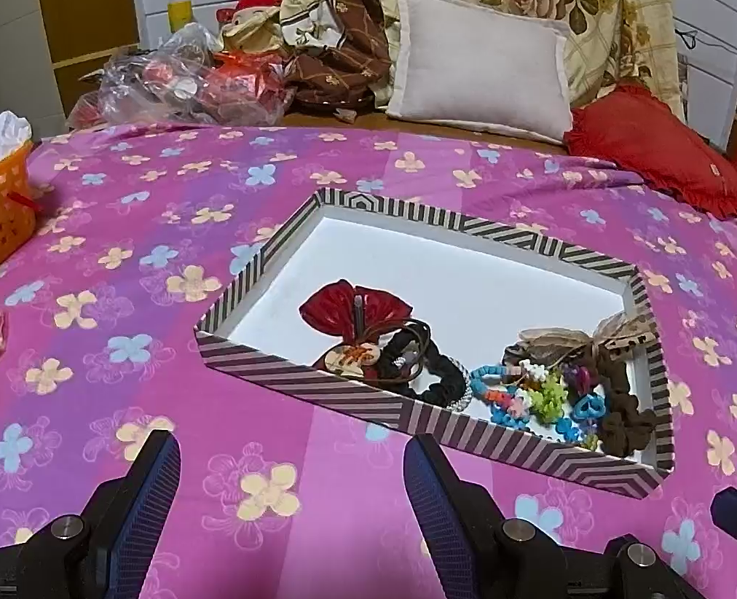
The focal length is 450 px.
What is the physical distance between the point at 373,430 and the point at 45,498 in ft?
0.72

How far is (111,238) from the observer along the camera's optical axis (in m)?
0.44

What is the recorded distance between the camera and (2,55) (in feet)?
3.15

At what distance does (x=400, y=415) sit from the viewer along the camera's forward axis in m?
0.26

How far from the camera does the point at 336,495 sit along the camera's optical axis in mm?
238

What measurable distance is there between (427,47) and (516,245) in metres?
0.68

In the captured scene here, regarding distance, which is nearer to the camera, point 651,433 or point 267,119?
point 651,433

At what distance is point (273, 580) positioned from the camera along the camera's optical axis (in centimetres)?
19.5

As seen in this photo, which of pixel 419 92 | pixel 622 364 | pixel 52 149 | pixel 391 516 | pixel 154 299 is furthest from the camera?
pixel 419 92

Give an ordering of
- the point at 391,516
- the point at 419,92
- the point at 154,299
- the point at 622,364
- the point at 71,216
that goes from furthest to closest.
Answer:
the point at 419,92, the point at 71,216, the point at 154,299, the point at 622,364, the point at 391,516

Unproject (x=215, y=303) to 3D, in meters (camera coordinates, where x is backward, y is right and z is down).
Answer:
(-0.302, -0.106, 0.002)

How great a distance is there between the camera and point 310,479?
0.24 metres

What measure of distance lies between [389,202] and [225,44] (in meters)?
0.74

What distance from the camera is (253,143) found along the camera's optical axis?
2.153 feet

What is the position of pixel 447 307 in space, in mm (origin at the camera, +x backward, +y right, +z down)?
(-368, 66, 6)

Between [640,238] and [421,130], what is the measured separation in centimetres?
48.9

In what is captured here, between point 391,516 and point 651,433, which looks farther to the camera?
point 651,433

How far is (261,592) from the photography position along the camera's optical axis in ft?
0.62

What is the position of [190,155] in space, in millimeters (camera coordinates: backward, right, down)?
(-622, -263, -225)

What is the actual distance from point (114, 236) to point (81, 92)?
1.03 metres

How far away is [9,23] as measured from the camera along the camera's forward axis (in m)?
0.90

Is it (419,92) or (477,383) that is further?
(419,92)

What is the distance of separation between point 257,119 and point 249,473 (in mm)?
691
